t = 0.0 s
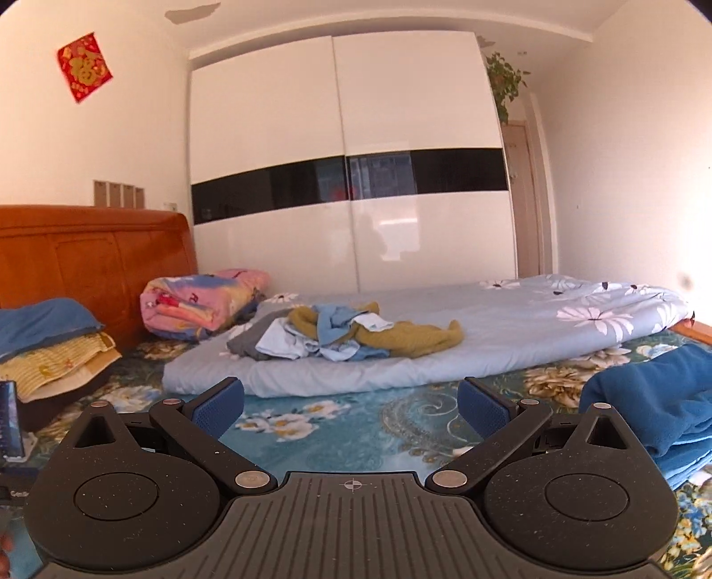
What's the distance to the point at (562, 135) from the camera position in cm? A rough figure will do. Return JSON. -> {"value_cm": 253}
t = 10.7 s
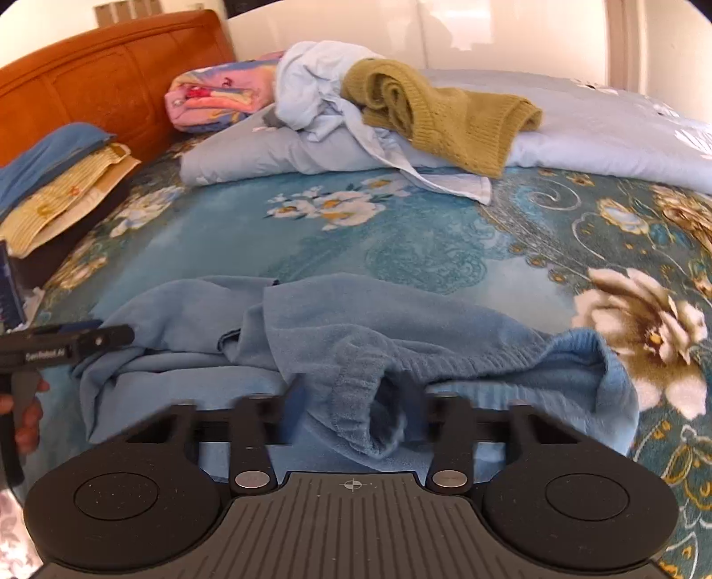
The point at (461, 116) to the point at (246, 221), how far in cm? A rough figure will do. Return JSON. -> {"value_cm": 34}
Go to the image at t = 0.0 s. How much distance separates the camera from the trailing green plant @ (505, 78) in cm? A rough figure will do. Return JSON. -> {"value_cm": 176}
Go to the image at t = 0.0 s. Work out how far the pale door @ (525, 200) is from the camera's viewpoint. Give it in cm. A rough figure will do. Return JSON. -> {"value_cm": 328}
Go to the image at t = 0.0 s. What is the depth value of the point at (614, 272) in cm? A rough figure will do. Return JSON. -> {"value_cm": 220}
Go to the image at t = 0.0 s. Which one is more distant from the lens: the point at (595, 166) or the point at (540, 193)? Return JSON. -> {"value": "point at (540, 193)"}
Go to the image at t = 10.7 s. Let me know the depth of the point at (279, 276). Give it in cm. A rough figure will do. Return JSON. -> {"value_cm": 33}
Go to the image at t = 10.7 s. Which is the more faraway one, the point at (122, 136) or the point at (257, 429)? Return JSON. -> {"value": "point at (122, 136)"}
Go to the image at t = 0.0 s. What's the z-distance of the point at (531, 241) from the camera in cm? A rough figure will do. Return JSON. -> {"value_cm": 337}
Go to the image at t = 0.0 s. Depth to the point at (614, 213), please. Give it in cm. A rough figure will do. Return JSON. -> {"value_cm": 205}
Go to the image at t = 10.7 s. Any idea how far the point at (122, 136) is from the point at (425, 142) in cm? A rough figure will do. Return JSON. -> {"value_cm": 102}
